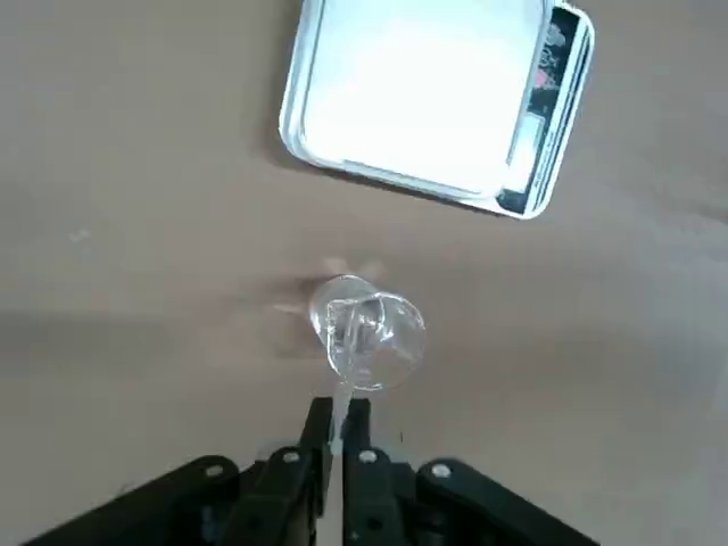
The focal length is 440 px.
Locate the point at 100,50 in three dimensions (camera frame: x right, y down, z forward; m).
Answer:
(-0.144, -0.124, 0.237)

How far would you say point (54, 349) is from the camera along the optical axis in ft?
0.862

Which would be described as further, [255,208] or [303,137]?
[255,208]

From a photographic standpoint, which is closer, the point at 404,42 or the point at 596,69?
the point at 404,42

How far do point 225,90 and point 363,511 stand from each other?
251 millimetres

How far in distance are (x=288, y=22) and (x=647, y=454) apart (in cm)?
52.6

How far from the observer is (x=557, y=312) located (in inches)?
14.97

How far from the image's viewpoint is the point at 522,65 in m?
0.280

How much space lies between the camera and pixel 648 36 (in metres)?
0.347

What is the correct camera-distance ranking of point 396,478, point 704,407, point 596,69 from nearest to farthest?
1. point 396,478
2. point 596,69
3. point 704,407

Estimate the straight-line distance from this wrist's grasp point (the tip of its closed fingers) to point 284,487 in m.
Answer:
0.061

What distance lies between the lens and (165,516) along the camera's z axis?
9.0 centimetres

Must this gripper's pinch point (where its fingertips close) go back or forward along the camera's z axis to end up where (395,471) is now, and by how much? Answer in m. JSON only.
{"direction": "back", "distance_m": 0.045}

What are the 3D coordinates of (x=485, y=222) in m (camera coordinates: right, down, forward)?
(0.091, -0.044, 0.337)

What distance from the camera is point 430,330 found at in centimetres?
34.3

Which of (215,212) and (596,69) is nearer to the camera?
(215,212)

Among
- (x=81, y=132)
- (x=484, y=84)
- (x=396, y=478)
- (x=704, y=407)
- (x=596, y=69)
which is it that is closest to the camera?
(x=396, y=478)

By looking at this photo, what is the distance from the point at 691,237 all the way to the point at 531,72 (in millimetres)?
255

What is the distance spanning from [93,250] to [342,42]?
0.614 feet

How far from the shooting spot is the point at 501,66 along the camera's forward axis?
10.87 inches

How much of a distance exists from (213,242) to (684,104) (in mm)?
400

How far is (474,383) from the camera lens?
0.369 m

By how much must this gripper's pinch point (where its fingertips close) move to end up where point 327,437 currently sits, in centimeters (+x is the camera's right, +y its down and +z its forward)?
(-0.3, -0.3, -2.5)

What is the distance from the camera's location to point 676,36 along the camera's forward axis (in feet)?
1.165

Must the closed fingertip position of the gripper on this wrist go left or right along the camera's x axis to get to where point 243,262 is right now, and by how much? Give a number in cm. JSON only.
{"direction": "left", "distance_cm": 7.1}

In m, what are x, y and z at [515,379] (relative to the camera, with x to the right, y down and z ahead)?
(0.130, 0.087, 0.382)
